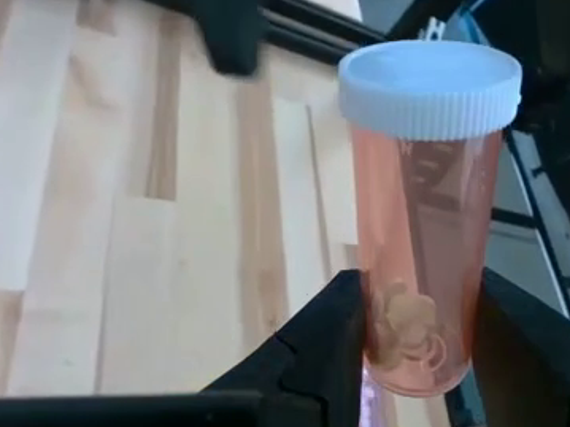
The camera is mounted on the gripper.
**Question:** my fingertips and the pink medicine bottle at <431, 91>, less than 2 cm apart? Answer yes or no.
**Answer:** no

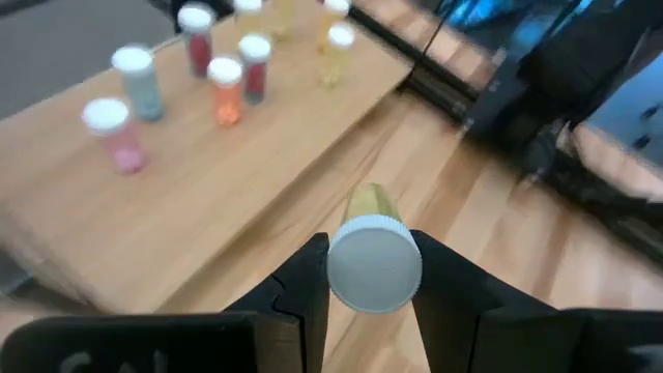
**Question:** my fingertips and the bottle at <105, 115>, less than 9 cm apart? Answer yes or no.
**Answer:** no

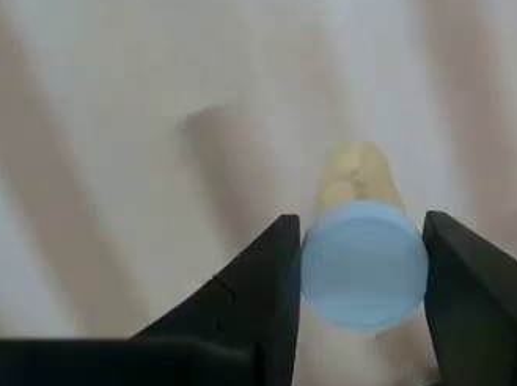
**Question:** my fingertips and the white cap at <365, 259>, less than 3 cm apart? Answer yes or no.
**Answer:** yes

